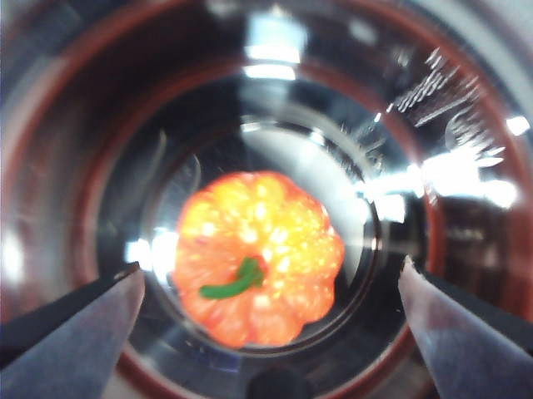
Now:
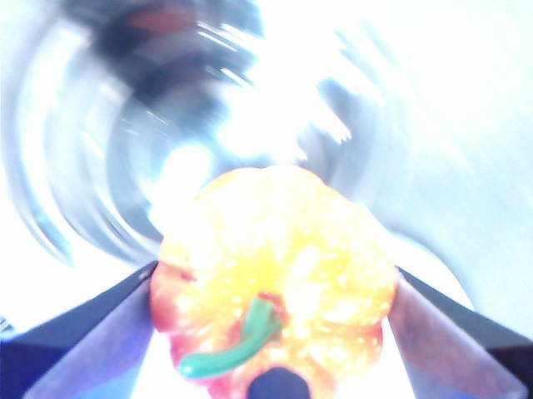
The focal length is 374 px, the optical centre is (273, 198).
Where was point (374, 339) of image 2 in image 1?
moved
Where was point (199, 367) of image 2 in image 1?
moved
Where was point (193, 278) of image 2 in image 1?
moved
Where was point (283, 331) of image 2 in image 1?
moved
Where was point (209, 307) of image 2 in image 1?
moved
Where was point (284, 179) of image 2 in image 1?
moved
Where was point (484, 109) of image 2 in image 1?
out of view
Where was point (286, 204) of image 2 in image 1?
moved
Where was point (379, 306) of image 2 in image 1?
moved
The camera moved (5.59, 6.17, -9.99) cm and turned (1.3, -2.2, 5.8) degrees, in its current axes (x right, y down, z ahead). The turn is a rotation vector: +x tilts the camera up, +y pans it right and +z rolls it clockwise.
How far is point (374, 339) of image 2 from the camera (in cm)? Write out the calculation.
Same point in image 1: it moved, so can't triangulate
Estimated depth ≈ 9.6 cm
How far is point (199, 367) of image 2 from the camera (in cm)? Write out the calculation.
Same point in image 1: it moved, so can't triangulate
Estimated depth ≈ 8.4 cm
